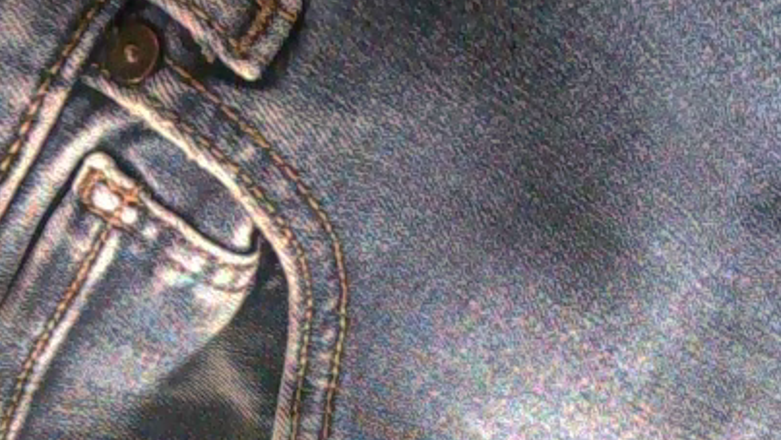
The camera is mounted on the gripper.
### Judging from the image, how far is the small metal rivet at (134, 51) from the light-stitched pocket at (130, 287)? (in m) Round it. Leave out the unit.
0.05

### What is the depth value of the small metal rivet at (134, 51)? (in m) Round it. Leave out the unit.
0.11

### Compute the depth of the light-stitched pocket at (130, 287) in camera coordinates. (in m) Round it. Leave out the unit.
0.13

